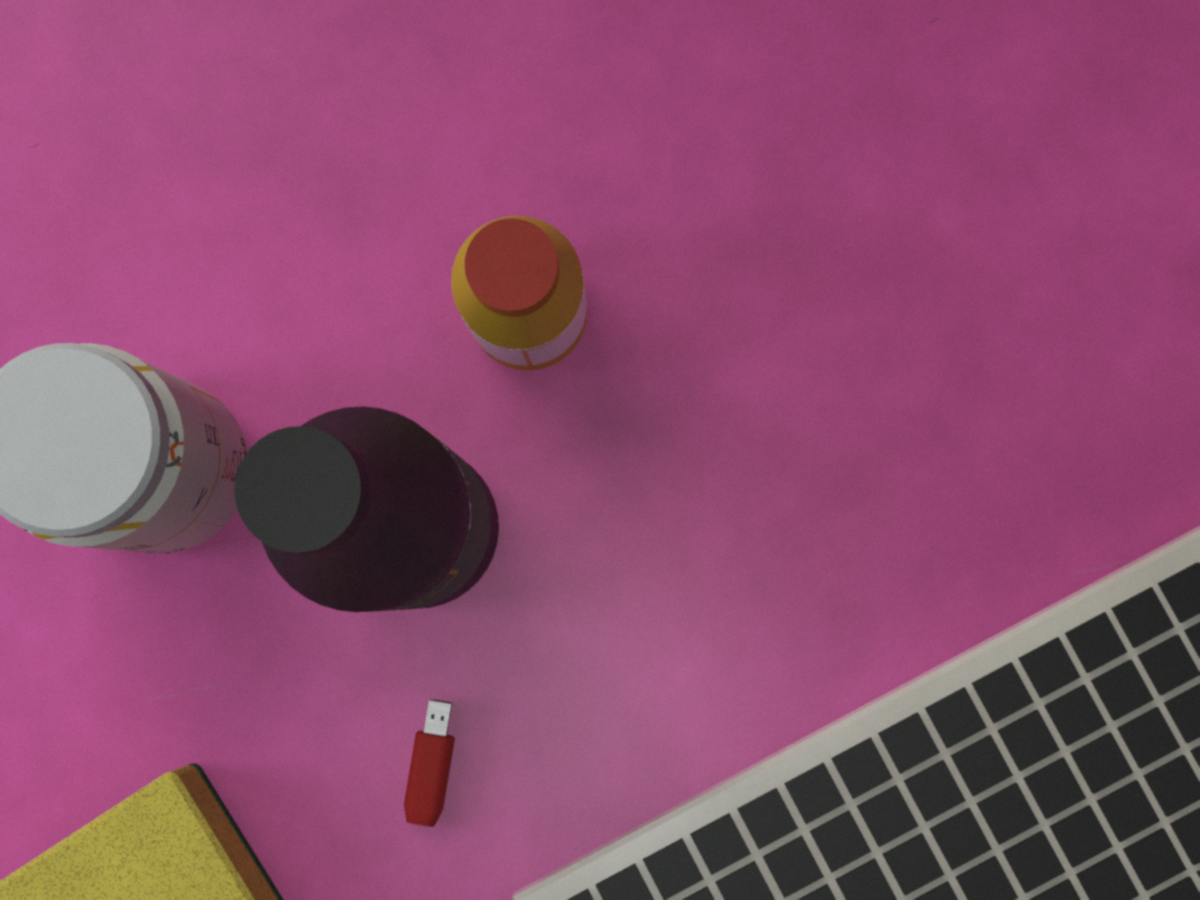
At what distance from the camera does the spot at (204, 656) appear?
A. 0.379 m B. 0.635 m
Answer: B. 0.635 m
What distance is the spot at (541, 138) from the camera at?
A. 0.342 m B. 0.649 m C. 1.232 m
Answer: B. 0.649 m
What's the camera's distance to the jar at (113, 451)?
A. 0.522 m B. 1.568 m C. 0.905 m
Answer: A. 0.522 m
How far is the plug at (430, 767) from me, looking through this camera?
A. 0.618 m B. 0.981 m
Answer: A. 0.618 m
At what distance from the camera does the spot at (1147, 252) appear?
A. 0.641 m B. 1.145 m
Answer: A. 0.641 m
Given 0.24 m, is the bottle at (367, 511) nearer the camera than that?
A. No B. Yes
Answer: A. No
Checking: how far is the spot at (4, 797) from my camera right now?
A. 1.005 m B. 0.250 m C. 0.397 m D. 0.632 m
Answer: D. 0.632 m
